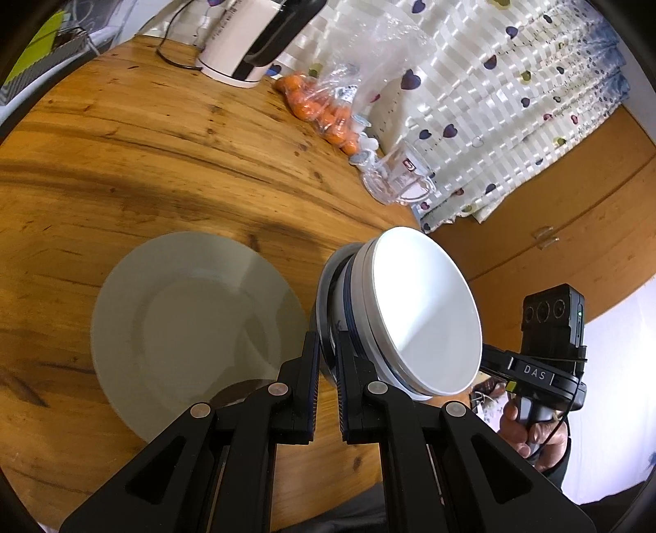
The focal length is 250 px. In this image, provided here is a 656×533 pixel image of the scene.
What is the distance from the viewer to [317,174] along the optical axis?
36.6 centimetres

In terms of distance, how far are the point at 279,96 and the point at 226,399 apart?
1.796 feet

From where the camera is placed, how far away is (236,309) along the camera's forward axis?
166 mm

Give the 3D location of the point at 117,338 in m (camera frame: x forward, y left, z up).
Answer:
(0.104, 0.120, -0.037)

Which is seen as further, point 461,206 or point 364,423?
point 461,206

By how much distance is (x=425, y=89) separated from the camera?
0.496m

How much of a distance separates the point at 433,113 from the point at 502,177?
444 mm

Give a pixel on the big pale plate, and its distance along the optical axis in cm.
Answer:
[197,328], 14.5 cm

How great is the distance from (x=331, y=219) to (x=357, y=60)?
0.335 m

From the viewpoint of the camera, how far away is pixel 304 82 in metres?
0.403

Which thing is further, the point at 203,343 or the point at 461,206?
the point at 461,206

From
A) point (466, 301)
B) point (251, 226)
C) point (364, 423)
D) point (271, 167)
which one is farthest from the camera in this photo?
point (271, 167)

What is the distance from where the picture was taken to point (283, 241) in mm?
258

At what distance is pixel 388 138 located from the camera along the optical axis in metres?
0.651

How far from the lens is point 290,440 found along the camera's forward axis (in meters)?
0.066

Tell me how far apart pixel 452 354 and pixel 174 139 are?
1.081 feet

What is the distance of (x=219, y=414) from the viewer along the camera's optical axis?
0.067 m

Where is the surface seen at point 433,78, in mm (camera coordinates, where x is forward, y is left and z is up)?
(465, -280, 512)

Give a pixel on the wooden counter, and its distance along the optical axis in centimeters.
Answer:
(164, 144), 20.2 centimeters
